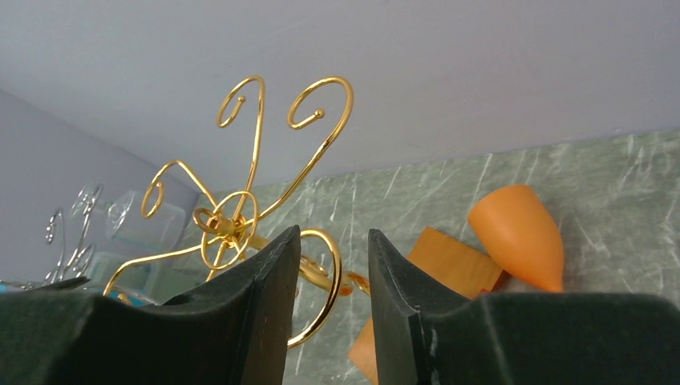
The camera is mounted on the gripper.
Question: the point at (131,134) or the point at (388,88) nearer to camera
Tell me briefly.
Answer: Closer: the point at (388,88)

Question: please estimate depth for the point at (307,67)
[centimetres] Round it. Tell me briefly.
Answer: Estimated at 45 centimeters.

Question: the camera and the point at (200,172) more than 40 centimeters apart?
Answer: Yep.

